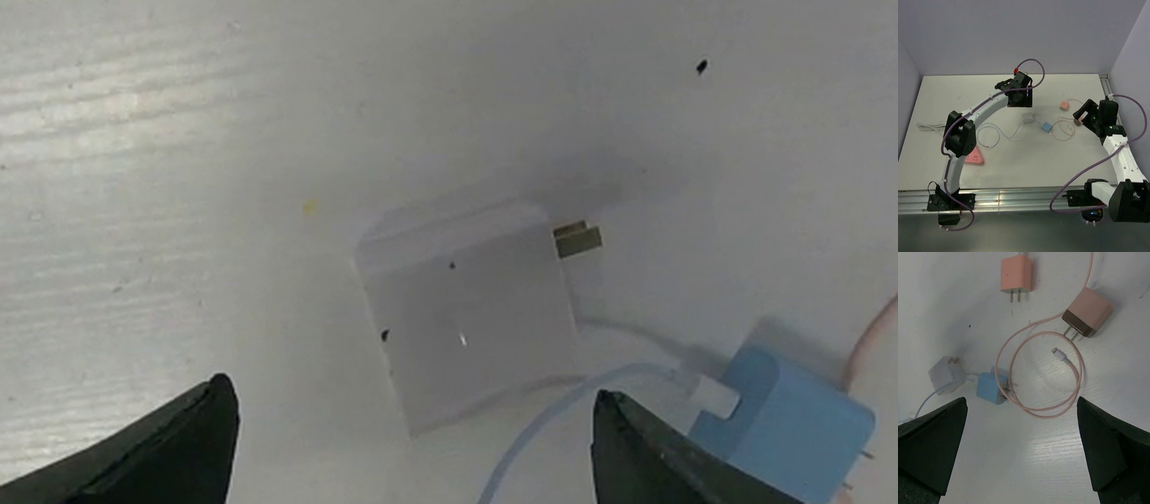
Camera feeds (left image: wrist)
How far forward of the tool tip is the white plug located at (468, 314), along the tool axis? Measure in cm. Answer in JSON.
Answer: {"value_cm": 6.4}
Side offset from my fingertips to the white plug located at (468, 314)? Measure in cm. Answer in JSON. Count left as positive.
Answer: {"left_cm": -1.2}
